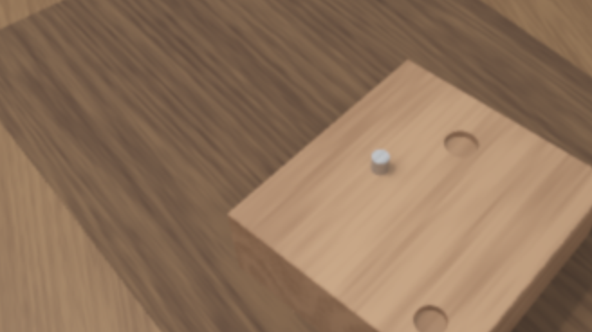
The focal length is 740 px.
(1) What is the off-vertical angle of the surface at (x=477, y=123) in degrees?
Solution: roughly 89 deg
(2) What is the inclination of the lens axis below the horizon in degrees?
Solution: roughly 52 deg
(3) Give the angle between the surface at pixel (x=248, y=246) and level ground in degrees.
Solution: roughly 90 deg
